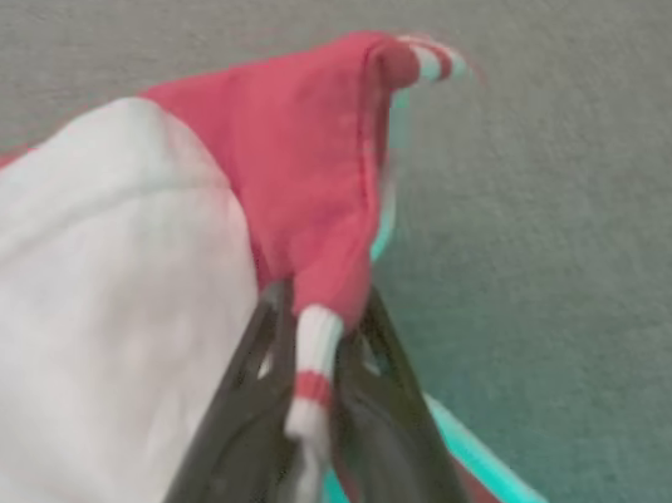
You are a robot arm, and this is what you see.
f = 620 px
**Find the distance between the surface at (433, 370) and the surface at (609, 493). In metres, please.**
0.045

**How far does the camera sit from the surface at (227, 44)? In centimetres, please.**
20.4

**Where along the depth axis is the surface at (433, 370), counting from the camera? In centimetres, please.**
14.9

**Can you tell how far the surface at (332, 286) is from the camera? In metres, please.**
0.090

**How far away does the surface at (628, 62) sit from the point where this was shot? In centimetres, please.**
19.7

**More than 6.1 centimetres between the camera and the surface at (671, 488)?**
yes

